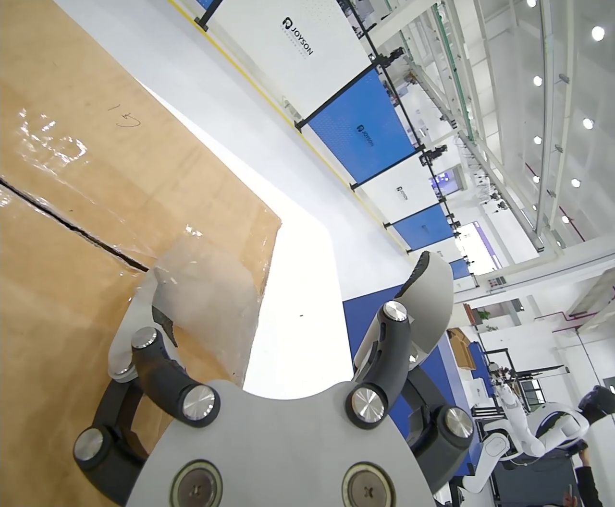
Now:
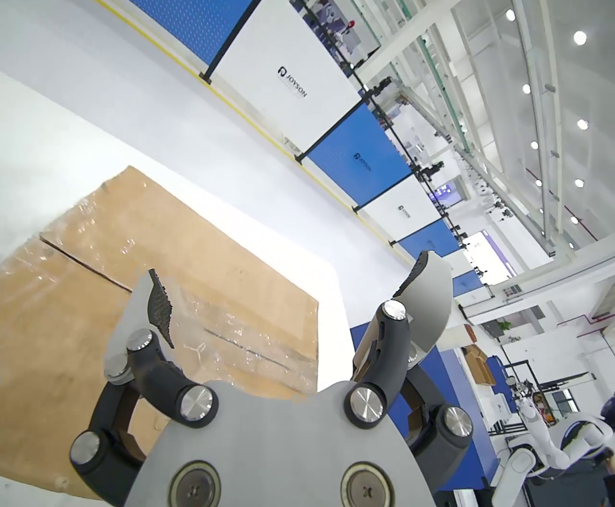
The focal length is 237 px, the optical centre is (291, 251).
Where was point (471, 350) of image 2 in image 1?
[456, 333]
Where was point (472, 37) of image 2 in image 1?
[489, 19]
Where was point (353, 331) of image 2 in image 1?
[345, 306]
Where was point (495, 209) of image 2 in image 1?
[491, 200]
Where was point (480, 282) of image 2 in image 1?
[467, 270]
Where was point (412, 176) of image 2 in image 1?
[415, 156]
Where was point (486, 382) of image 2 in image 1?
[468, 366]
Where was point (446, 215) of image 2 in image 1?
[443, 200]
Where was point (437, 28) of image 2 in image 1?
[455, 5]
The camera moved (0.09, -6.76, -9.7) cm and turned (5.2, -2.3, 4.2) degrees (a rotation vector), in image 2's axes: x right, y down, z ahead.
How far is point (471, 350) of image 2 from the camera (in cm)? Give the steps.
In image 1: (456, 333)
Lens distortion: too large to triangulate
Depth ~ 177.2 cm
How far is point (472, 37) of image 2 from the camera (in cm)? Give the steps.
In image 1: (489, 19)
Lens distortion: too large to triangulate
Depth ~ 415.1 cm
